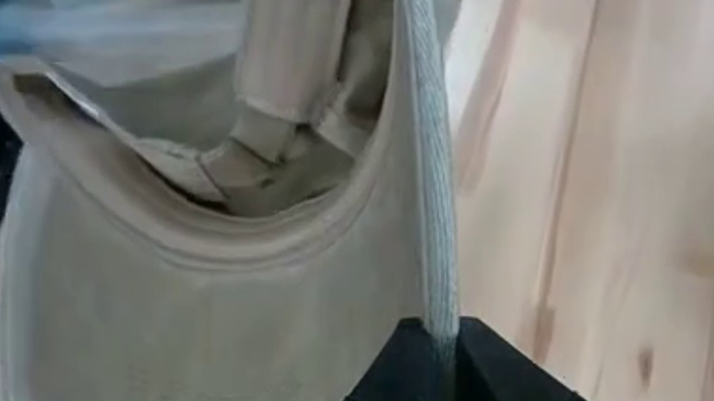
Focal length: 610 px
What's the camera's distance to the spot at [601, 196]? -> 0.417 m
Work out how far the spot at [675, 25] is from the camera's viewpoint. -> 0.465 m
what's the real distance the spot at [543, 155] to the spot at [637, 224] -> 0.081 m
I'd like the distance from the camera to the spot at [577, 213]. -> 0.413 m
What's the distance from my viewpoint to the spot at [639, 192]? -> 0.415 m
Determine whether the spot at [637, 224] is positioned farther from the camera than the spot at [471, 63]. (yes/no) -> no
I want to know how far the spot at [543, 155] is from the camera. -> 0.433 m
